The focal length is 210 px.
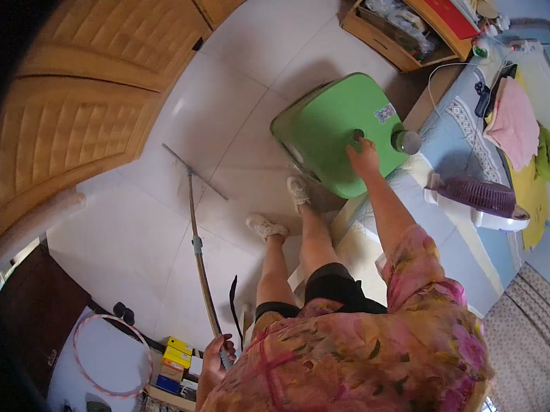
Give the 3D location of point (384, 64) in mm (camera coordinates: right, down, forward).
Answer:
(546, -771, 820)

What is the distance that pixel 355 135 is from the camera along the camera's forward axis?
1.734ft

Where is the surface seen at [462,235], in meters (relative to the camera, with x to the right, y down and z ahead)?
(0.804, 0.123, 0.636)

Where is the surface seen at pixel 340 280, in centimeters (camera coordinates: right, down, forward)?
(16.9, 19.6, 51.0)

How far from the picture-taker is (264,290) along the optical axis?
2.179 ft

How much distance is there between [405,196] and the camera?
59.8 cm

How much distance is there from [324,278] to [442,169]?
54.5cm

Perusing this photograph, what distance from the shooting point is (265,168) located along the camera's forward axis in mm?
1023

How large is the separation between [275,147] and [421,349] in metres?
0.98

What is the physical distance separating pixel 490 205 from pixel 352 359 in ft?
1.84

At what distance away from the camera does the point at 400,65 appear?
0.72 meters

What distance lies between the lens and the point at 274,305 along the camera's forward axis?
1.920 feet

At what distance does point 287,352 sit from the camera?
201 millimetres

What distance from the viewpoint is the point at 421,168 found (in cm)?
54.5

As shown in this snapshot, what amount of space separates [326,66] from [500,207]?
977 millimetres

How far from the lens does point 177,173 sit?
1023 millimetres

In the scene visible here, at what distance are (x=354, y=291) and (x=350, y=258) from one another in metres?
0.17
